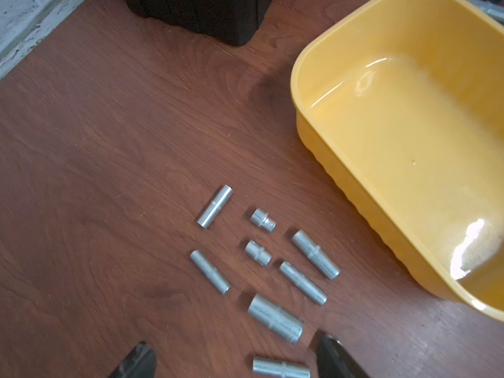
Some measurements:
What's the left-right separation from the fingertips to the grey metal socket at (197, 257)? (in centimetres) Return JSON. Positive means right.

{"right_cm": -4.1}

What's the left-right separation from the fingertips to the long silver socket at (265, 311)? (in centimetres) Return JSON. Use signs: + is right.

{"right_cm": 2.2}

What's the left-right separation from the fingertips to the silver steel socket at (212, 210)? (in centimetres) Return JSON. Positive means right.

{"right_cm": -2.7}

